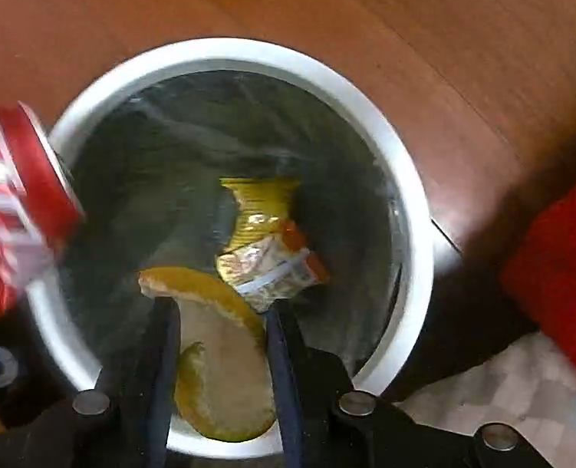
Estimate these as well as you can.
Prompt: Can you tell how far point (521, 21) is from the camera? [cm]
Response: It's roughly 45.7 cm from the lens.

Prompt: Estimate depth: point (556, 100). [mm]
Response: 459 mm, roughly.

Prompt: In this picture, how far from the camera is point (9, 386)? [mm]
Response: It's 475 mm away.

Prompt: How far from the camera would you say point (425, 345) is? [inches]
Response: I'd estimate 19.8 in.

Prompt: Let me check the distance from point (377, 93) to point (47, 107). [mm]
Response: I'd say 426 mm.

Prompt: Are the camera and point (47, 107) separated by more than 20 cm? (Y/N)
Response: Y.

